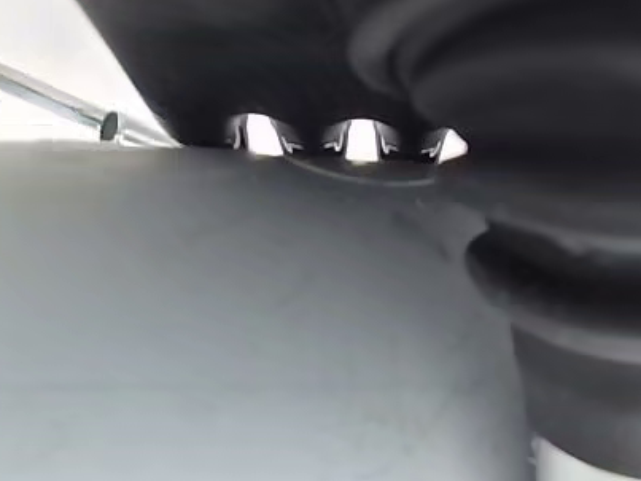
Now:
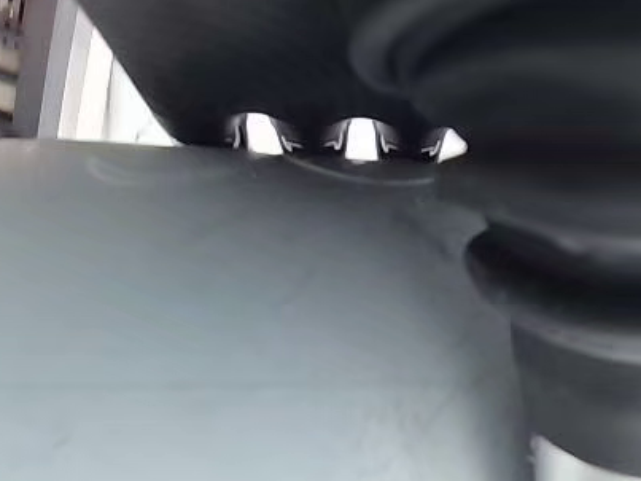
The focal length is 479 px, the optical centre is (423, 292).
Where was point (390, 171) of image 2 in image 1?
on the gripper
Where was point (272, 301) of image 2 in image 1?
moved
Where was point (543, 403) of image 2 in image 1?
on the gripper
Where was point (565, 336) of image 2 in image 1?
on the gripper
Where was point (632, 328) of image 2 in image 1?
on the gripper
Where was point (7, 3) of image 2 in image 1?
out of view
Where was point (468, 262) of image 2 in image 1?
on the gripper
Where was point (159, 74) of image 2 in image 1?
on the gripper
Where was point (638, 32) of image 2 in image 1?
on the gripper
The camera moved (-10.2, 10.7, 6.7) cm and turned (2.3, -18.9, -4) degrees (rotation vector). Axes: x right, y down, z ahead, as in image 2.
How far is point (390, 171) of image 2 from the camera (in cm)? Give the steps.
In image 1: it moves with the camera, so can't triangulate
Depth by eye ~ 9.0 cm
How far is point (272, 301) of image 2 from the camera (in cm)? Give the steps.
In image 1: it moved, so can't triangulate
Depth by eye ~ 7.9 cm
